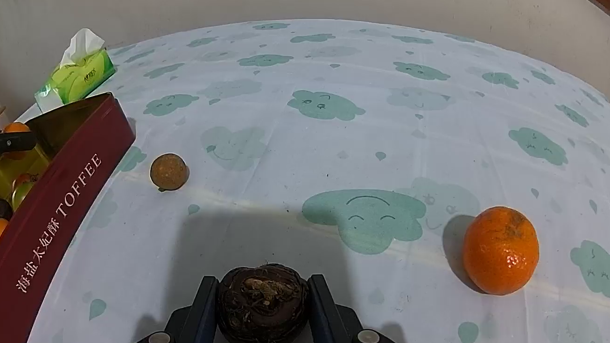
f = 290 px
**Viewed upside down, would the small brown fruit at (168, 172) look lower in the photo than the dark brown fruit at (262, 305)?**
yes

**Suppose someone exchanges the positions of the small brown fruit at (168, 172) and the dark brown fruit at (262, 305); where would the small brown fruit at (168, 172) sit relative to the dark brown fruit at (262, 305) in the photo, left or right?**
right

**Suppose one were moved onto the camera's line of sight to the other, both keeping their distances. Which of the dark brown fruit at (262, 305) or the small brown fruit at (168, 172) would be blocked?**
the small brown fruit

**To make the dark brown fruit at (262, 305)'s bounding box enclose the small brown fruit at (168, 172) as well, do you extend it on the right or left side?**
left

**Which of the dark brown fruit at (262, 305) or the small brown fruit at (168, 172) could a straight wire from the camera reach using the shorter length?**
the dark brown fruit

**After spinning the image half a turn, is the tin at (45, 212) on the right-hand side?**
yes

